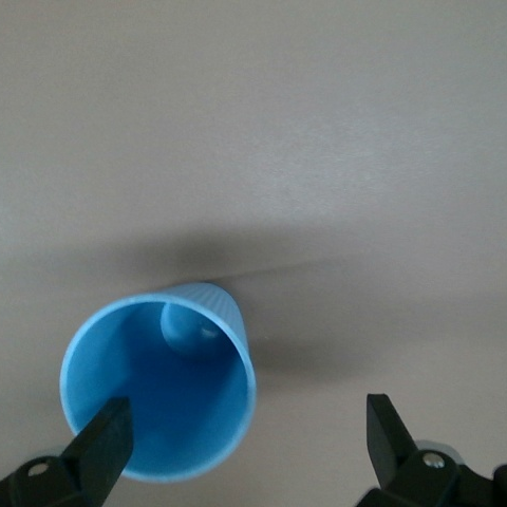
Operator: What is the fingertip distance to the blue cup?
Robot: around 13.2 cm
